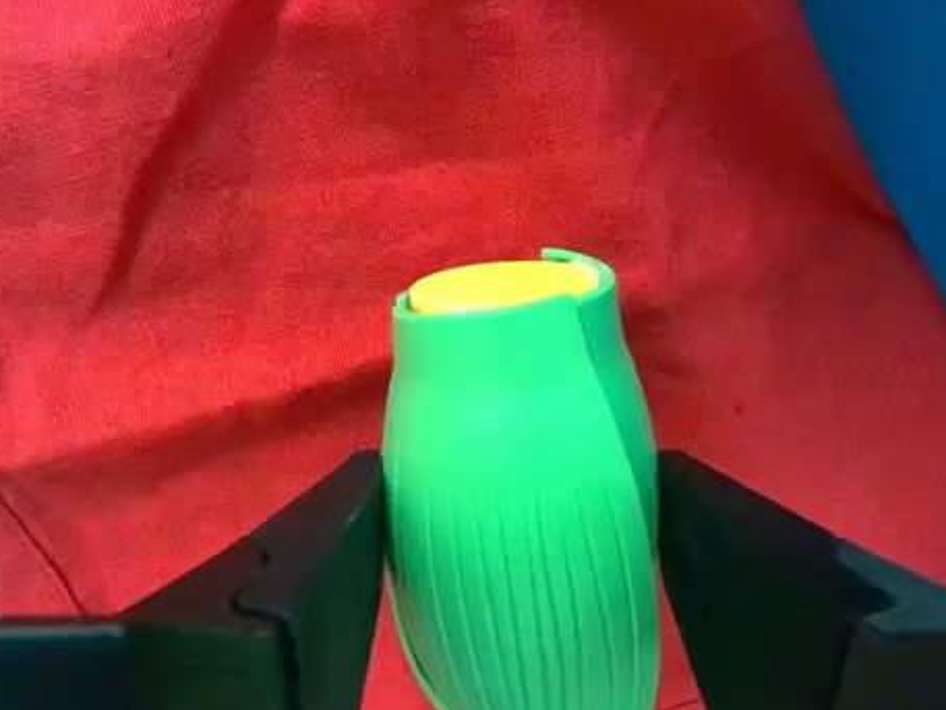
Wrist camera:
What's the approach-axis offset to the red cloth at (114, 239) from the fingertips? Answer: 1.3 centimeters
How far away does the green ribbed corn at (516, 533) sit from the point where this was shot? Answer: 9.1 centimeters
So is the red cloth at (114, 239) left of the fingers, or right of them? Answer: left
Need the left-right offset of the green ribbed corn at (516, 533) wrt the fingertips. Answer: 0.4 centimeters to the left
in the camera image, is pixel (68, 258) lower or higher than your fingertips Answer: higher
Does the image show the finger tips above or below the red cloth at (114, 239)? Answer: below
